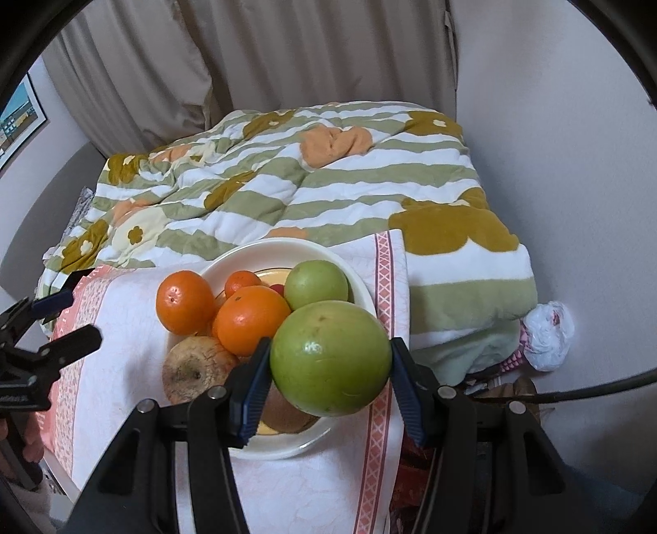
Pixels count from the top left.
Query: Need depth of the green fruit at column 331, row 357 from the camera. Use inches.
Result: Estimated at 3.4 inches.
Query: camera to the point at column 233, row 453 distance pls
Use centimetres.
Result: It's about 14.4 centimetres away.
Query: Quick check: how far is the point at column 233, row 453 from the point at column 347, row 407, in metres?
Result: Approximately 0.123 metres.
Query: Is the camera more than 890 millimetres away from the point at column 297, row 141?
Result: no
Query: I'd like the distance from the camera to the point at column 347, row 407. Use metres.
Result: Roughly 0.089 metres from the viewpoint.
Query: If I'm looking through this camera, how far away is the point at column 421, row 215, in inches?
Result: Looks like 15.9 inches.
